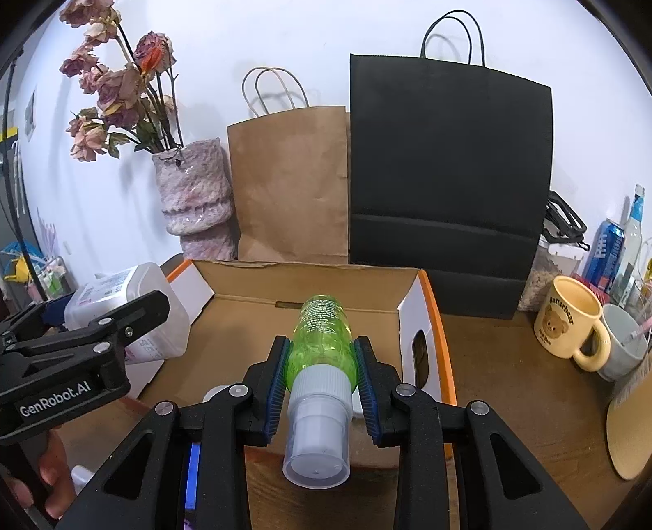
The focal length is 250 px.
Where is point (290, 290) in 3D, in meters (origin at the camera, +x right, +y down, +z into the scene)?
(-0.048, 0.034, 0.336)

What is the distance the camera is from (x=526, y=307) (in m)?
0.29

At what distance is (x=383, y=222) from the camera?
0.957 feet

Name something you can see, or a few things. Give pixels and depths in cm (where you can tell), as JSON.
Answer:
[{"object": "box", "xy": [304, 285], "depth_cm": 32.7}, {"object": "yellow mug", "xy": [569, 321]}, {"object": "jug", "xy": [127, 298], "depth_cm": 10.6}, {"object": "green bottle", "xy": [324, 338], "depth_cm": 10.3}]

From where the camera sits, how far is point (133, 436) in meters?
0.04

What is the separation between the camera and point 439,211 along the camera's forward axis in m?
0.27

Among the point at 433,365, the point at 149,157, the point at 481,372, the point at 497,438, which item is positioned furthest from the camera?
the point at 149,157

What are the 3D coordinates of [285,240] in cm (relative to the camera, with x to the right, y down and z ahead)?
(-6.2, -3.7, 38.1)

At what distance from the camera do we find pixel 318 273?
31.3 centimetres

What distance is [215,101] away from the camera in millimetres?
361

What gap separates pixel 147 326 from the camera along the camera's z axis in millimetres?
101

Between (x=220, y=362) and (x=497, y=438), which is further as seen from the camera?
(x=220, y=362)

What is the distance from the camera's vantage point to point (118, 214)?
57.2 cm

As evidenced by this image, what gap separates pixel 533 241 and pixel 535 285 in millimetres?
81

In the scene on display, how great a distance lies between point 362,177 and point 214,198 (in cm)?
23.9

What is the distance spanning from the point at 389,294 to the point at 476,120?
238 mm

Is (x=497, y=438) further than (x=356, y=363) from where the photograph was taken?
No

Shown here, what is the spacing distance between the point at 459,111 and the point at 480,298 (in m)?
0.23
